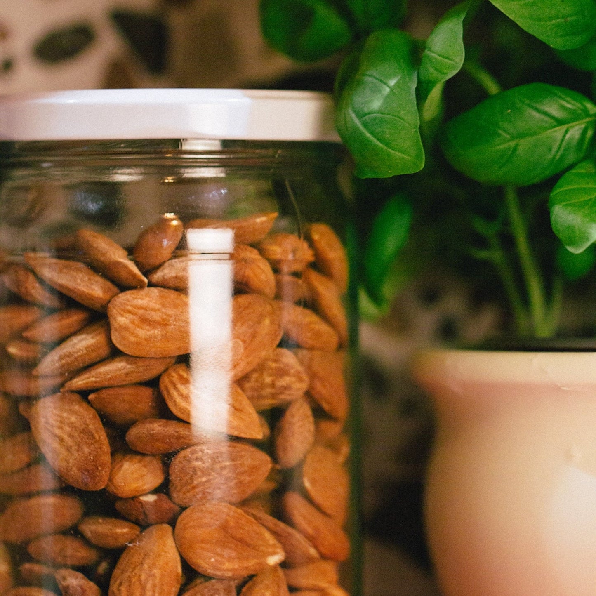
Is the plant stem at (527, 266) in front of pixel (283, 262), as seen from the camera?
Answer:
Nope
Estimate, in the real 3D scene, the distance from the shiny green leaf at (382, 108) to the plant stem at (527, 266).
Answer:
Around 0.088 meters, point to point.
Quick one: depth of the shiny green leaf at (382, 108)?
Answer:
Its depth is about 0.257 meters.
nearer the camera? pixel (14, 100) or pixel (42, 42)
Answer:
Pixel (14, 100) is nearer the lens.
